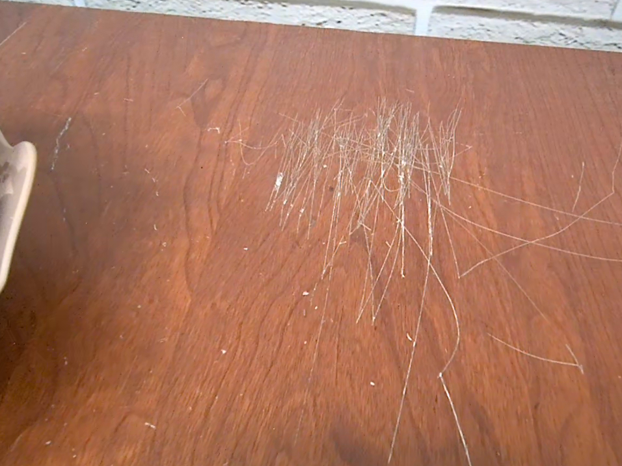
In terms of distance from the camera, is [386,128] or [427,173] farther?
[386,128]

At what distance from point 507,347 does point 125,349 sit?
0.575 feet

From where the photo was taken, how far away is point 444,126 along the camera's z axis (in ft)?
1.03

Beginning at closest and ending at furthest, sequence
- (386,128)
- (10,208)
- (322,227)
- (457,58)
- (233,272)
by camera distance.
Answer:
(10,208), (233,272), (322,227), (386,128), (457,58)

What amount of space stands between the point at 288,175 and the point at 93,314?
13.1 centimetres

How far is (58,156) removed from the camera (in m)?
0.29

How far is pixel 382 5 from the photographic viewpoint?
16.14 inches

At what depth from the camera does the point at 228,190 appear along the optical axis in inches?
10.72

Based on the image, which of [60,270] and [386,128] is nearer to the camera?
[60,270]

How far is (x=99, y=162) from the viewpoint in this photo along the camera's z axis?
11.45 inches

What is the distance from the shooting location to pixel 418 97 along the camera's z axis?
1.115 ft

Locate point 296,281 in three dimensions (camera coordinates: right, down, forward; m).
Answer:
(-0.007, 0.024, 0.225)

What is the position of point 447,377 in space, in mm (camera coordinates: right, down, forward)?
(62, 61, 187)

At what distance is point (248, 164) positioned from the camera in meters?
0.29

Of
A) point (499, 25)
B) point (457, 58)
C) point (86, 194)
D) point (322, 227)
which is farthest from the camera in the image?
point (499, 25)

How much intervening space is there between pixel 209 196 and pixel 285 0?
0.762 ft

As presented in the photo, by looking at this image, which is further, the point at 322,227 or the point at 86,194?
the point at 86,194

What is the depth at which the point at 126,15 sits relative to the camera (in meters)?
0.43

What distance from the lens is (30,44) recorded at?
0.39 metres

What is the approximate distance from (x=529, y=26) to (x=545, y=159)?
0.17 m

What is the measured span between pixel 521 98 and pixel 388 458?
0.28 meters

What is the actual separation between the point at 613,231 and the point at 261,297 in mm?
208

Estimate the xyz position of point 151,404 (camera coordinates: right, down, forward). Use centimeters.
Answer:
(-6.6, 6.8, 18.4)
